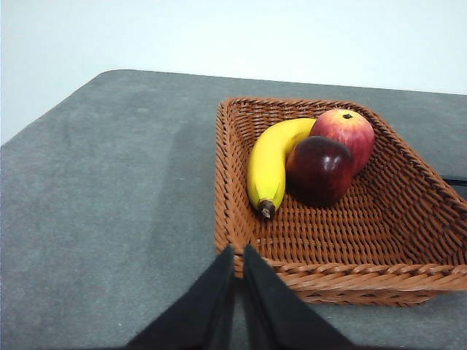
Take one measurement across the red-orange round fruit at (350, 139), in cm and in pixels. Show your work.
Real span ~ 6.7 cm
Edge pixels: (323, 113), (369, 157)
Apparent span = sqrt((369 - 323)**2 + (157 - 113)**2) = 64 px
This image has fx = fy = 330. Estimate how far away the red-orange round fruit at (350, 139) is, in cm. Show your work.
Depth = focal length * real span / apparent span = 330 * 6.7 / 64 = 34.5 cm
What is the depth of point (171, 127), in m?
0.485
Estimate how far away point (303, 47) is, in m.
0.682
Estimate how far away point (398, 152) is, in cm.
33.7
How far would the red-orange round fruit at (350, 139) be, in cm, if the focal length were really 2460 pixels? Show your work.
Depth = focal length * real span / apparent span = 2460 * 6.7 / 64 = 257.5 cm
